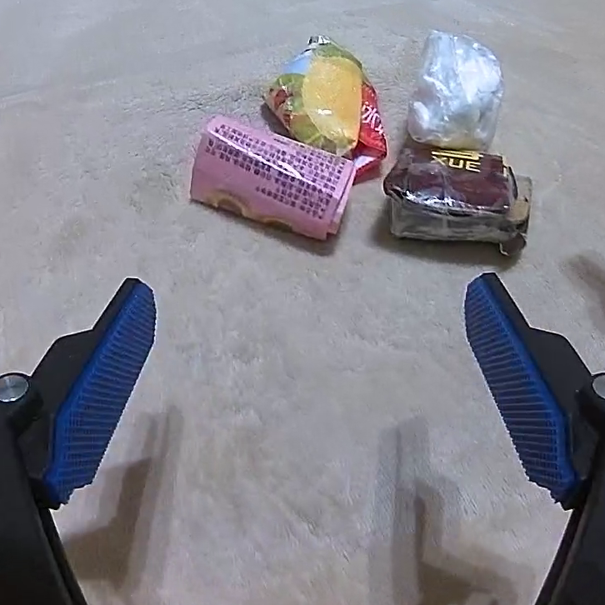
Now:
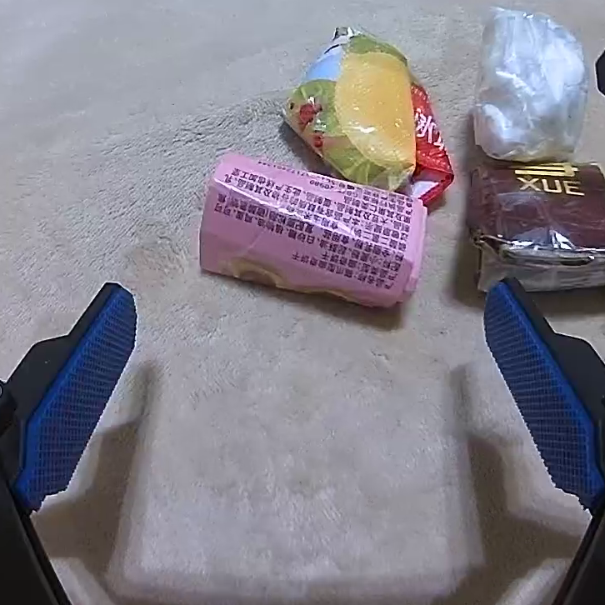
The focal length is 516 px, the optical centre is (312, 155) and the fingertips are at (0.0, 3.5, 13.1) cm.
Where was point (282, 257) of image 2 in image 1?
[249, 189]
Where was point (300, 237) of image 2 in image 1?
[262, 175]
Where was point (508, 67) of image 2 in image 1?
[433, 74]
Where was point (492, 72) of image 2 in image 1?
[421, 77]
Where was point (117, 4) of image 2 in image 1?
[146, 2]
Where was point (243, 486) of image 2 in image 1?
[201, 350]
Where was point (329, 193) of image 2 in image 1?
[286, 148]
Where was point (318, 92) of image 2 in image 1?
[291, 82]
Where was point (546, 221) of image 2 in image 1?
[443, 183]
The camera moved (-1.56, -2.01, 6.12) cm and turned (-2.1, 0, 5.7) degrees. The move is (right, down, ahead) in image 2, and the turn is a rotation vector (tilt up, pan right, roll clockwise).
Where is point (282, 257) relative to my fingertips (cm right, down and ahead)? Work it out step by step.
Match in image 1: (249, 189)
Lens distortion: small
With the camera's turn undone = (249, 189) rotated by (2.1, 0, -5.7) degrees = (252, 176)
Shift in y = 176 - 257 = -81 px
Pixels from centre = 176 - 155 = 21 px
Depth = (focal length * move down - pixels from centre * move ahead) / shift = (516 * (-2.01) - 21 * 6.12) / (-81) = (-1037.16 - 128.52) / (-81) = -1165.68 / (-81) = 14.4 cm
Right of the camera = (x - centre x) * depth / focal length = (282 - 312) * 14.4 / 516 = -0.8 cm
Down from the camera = (y - centre y) * depth / focal length = (257 - 155) * 14.4 / 516 = 2.8 cm
From the fingertips = (right, down, depth) - fingertips = (-0.8, 2.8, 14.4) - (0.0, 3.5, 13.1) = (-0.8, -0.7, 1.3) cm
Between the fingers? maybe
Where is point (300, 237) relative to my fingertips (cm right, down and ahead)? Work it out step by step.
Match in image 1: (262, 175)
Lens distortion: small
With the camera's turn undone = (262, 175) rotated by (2.1, 0, -5.7) degrees = (263, 161)
Shift in y = 161 - 237 = -76 px
Pixels from centre = 161 - 155 = 6 px
Depth = (focal length * move down - pixels from centre * move ahead) / shift = (516 * (-2.01) - 6 * 6.12) / (-76) = (-1037.16 - 36.72) / (-76) = -1073.88 / (-76) = 14.1 cm
Right of the camera = (x - centre x) * depth / focal length = (300 - 312) * 14.1 / 516 = -0.3 cm
Down from the camera = (y - centre y) * depth / focal length = (237 - 155) * 14.1 / 516 = 2.2 cm
From the fingertips = (right, down, depth) - fingertips = (-0.3, 2.2, 14.1) - (0.0, 3.5, 13.1) = (-0.3, -1.3, 1.0) cm
Between the fingers? maybe
